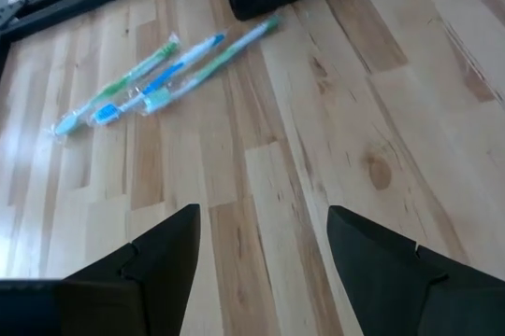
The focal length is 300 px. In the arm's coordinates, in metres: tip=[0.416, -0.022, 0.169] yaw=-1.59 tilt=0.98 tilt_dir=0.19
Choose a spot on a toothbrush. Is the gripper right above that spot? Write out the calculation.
Toothbrush: pixel (68, 122)
Spot straight below the gripper: (313, 302)
Error right in the picture ~ -0.261 m
Error up in the picture ~ 0.208 m
Picture right, in the arm's axes = (cos(yaw), sin(yaw)) = (cos(-1.59), sin(-1.59)) = (-0.019, -1.000)
Picture up, in the arm's axes = (-sin(yaw), cos(yaw)) = (1.000, -0.019)
Move = error right * picture right + error up * picture up = -0.261 * (-0.019, -1.000) + 0.208 * (1.000, -0.019) = (0.213, 0.257) m
Target = tip + move = (0.416, -0.022) + (0.213, 0.257) = (0.629, 0.235) m
Length of the move = sqrt(0.213**2 + 0.257**2) = 0.334 m
Lined up (within 0.02 m)? 0.334 >= 0.02, so no
